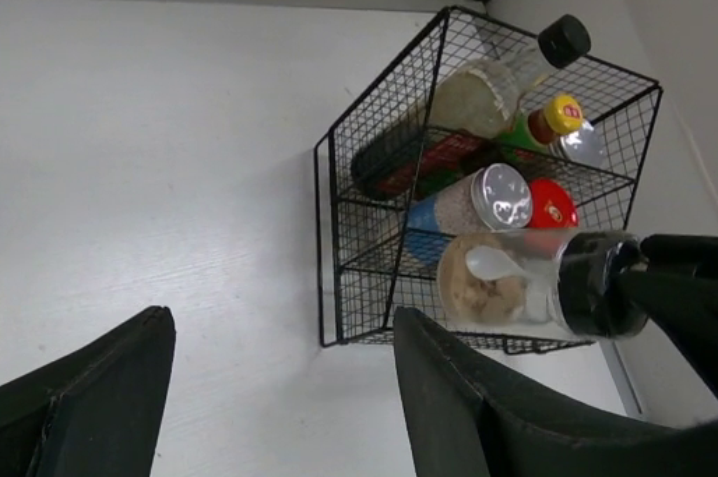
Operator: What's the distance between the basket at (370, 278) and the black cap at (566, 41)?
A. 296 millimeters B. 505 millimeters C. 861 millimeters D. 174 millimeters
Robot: A
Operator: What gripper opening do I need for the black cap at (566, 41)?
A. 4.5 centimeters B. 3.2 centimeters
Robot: B
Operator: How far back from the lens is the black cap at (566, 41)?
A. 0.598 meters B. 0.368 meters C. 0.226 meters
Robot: B
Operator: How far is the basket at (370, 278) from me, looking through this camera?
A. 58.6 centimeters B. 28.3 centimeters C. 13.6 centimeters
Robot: A
